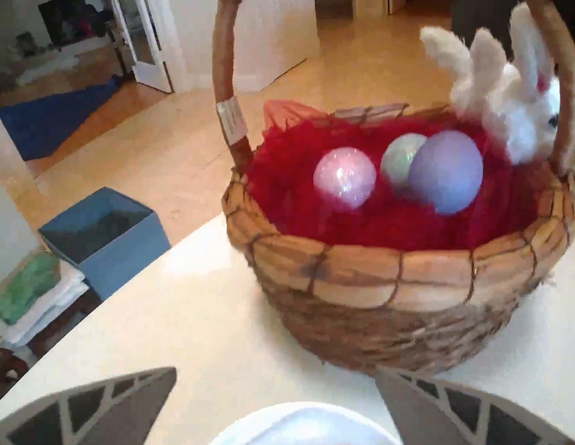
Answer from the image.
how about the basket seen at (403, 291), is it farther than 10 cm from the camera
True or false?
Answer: True
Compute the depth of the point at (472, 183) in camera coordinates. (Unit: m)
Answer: 0.208 m
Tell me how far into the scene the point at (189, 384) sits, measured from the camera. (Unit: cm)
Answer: 28.8 cm
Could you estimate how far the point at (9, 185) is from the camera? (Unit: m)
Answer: 2.252 m
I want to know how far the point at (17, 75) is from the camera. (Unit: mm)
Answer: 4328 mm
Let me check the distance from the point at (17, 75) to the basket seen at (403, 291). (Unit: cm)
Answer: 566.6 cm
